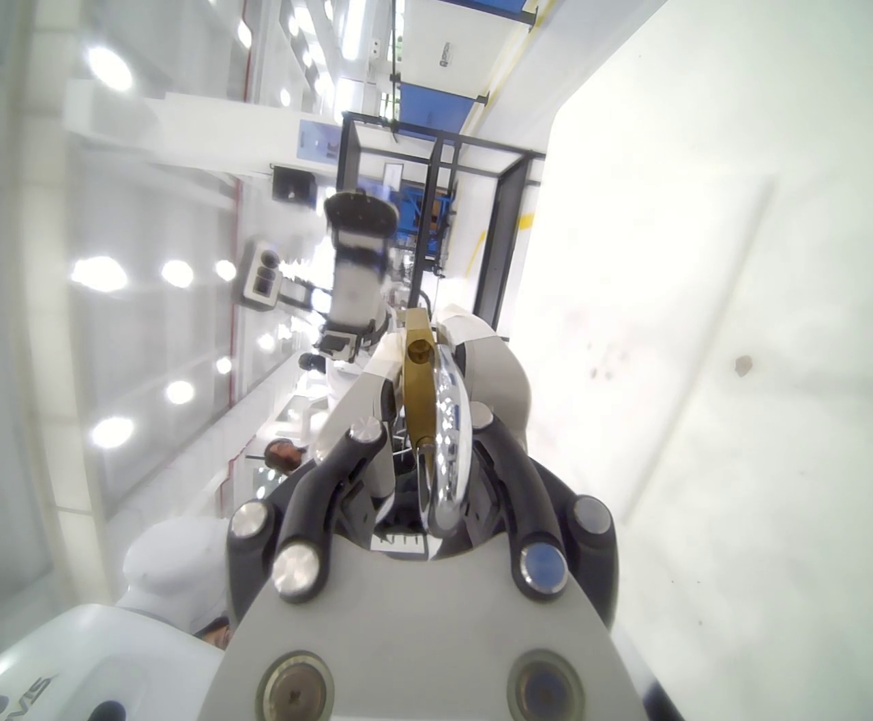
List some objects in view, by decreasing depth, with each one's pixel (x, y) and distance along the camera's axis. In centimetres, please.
1. blue panel: [434, 109]; 458.6 cm
2. blue panel: [318, 142]; 377.0 cm
3. black metal frame: [499, 246]; 146.2 cm

